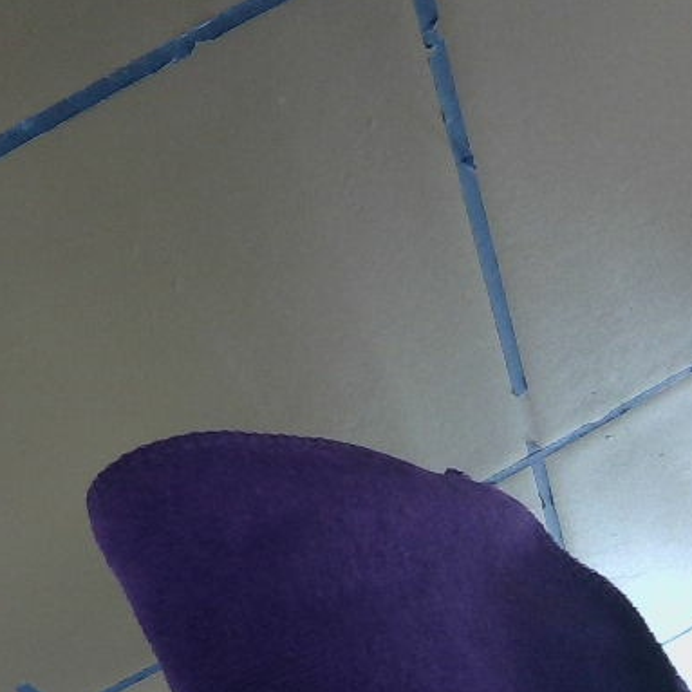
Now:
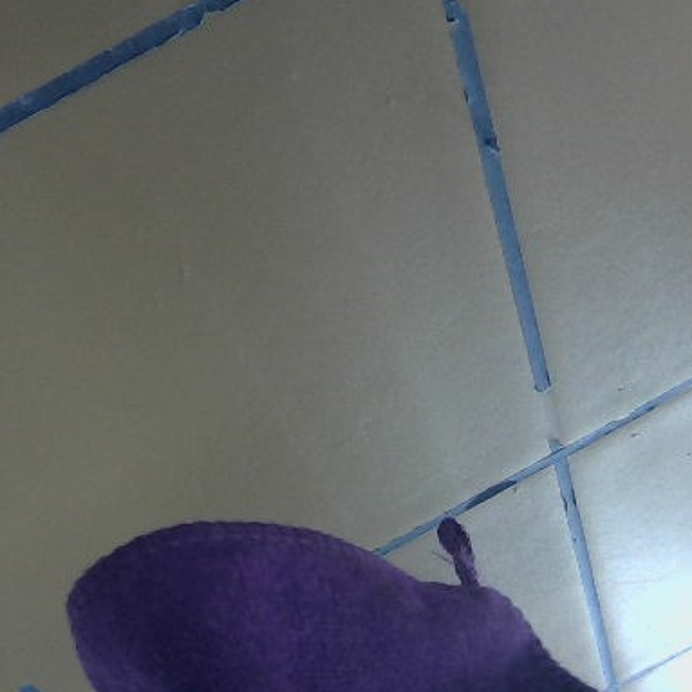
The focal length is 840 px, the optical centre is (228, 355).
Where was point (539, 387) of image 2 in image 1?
[516, 391]
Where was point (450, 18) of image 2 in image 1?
[428, 45]
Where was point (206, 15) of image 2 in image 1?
[198, 44]
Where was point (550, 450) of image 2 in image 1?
[527, 452]
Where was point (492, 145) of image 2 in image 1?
[469, 163]
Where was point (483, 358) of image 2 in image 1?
[462, 364]
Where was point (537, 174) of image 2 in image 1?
[512, 190]
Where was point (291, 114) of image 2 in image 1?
[278, 136]
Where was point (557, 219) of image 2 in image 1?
[531, 232]
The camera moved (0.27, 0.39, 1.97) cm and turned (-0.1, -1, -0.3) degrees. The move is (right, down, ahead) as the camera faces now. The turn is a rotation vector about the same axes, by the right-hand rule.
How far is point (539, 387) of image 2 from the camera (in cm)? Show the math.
Same point in image 1: (516, 391)
Lens distortion: small
Corrected for the turn = (516, 391) rotated by (0.1, 1, 0.3) degrees = (532, 391)
Disparity in x = 532 - 539 = -7 px, too small to triangulate
Depth by eye ≈ 55.0 cm
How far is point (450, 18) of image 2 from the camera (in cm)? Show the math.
Same point in image 1: (428, 45)
Lens distortion: small
Corrected for the turn = (428, 45) rotated by (0.1, 1, 0.3) degrees = (445, 43)
Disparity in y = 43 - 18 = 25 px
Pixels from centre = 43 - 355 = -312 px
Depth = (focal length · move down - pixels from centre · move ahead) / disparity = (840 · 0.39 - (-312) · 1.97) / 25 = (327.6 - (-614.64)) / 25 = 942.24 / 25 = 37.7 cm
